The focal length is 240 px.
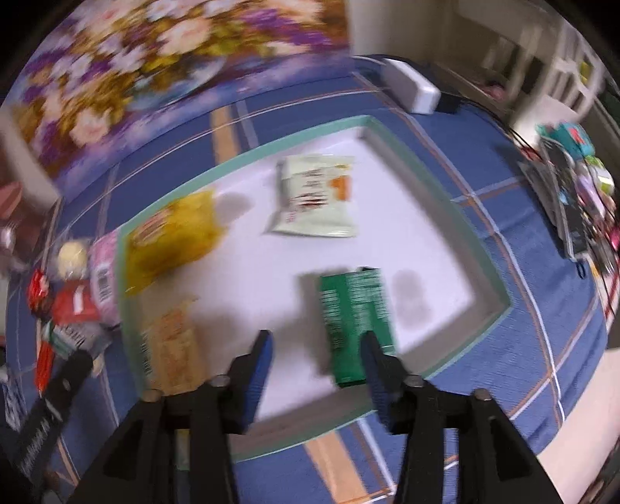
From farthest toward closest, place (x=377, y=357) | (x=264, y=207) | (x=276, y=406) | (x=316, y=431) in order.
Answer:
(x=264, y=207) > (x=276, y=406) > (x=316, y=431) > (x=377, y=357)

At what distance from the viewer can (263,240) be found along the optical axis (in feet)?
0.641

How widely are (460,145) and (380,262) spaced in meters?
0.211

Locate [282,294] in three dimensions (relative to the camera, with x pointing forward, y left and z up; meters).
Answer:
(0.179, 0.023, -0.017)

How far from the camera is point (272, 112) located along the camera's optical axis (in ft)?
0.867

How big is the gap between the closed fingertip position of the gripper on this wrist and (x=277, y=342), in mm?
49

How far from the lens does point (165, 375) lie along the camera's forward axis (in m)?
0.125

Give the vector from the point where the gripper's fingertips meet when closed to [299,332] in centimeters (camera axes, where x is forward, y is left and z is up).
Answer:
(4.0, 1.1, -0.8)

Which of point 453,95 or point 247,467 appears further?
point 453,95

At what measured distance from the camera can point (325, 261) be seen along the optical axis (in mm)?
186

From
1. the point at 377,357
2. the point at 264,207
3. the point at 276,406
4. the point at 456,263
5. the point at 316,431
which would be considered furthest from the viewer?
the point at 264,207

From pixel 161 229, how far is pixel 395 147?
0.221 meters

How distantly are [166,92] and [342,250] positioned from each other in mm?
348

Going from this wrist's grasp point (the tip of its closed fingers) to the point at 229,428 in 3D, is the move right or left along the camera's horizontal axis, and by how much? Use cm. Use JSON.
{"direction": "left", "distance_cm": 2.7}

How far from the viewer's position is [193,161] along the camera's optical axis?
243 mm

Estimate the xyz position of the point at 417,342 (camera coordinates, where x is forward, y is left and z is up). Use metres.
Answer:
(0.161, -0.078, -0.053)

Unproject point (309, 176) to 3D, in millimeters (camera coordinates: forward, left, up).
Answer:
(193, 3, 82)

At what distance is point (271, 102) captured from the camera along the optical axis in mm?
276

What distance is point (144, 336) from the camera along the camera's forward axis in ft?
0.468

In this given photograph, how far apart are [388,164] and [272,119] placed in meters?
0.161

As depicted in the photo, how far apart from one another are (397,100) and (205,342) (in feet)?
1.247

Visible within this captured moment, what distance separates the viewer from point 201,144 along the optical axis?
0.254 m

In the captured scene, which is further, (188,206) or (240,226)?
(240,226)

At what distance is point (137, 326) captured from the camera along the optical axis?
165 millimetres

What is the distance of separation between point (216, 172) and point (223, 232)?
0.060 meters

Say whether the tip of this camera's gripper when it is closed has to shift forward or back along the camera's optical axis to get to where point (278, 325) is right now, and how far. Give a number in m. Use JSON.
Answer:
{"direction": "forward", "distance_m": 0.042}

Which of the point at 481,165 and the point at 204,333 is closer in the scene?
the point at 204,333
